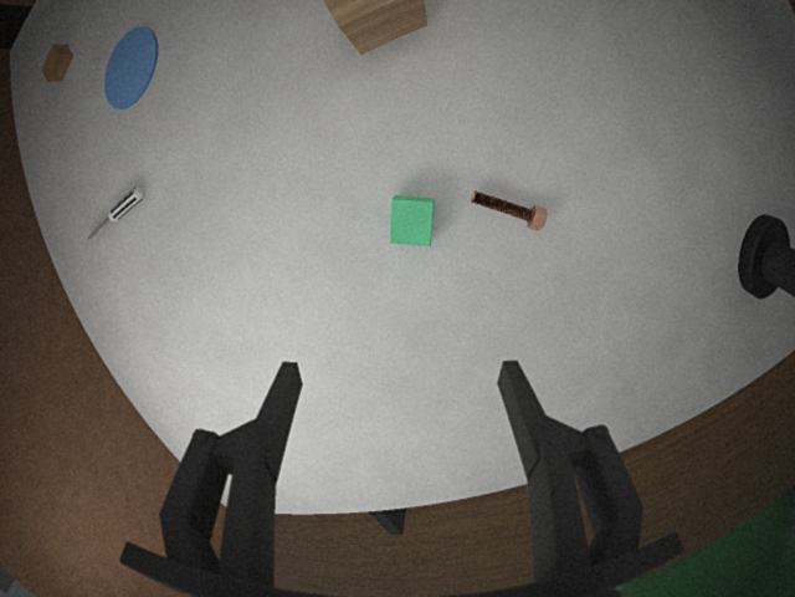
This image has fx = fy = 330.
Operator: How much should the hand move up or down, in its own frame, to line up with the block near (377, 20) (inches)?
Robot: up by 5.6 inches
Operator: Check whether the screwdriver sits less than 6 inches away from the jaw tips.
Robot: no
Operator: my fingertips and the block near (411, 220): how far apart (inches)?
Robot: 5.6 inches
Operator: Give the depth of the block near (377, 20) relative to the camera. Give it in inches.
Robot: 6.0 inches
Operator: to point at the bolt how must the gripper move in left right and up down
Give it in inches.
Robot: right by 3.3 inches, up by 0.7 inches
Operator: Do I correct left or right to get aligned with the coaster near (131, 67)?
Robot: left
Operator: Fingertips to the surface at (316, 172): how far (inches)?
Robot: 7.5 inches
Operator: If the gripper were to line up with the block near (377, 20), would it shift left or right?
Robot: left
